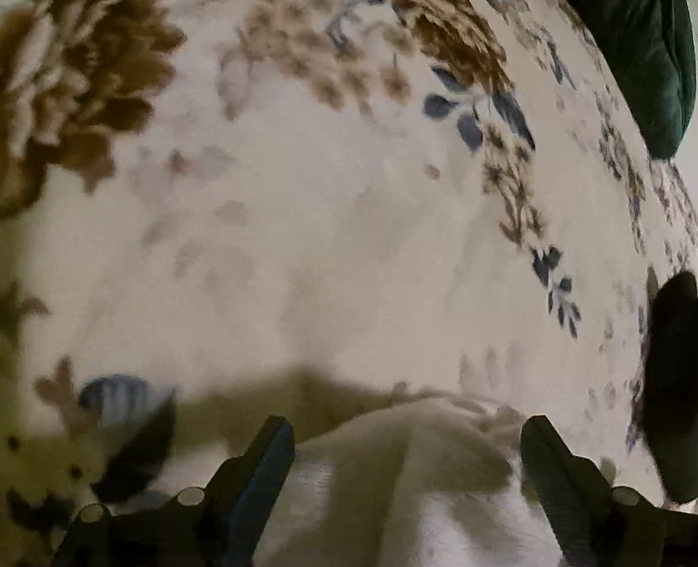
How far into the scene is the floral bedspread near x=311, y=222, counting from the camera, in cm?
Approximately 16.6 centimeters.

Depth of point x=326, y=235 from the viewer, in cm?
About 16.9 centimeters from the camera.

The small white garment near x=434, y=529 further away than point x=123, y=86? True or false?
false

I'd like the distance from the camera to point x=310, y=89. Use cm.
The camera is 18.0 centimeters from point x=310, y=89.

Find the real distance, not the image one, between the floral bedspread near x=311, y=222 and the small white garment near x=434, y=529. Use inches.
~5.2 inches

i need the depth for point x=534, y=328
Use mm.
Looks like 234 millimeters.

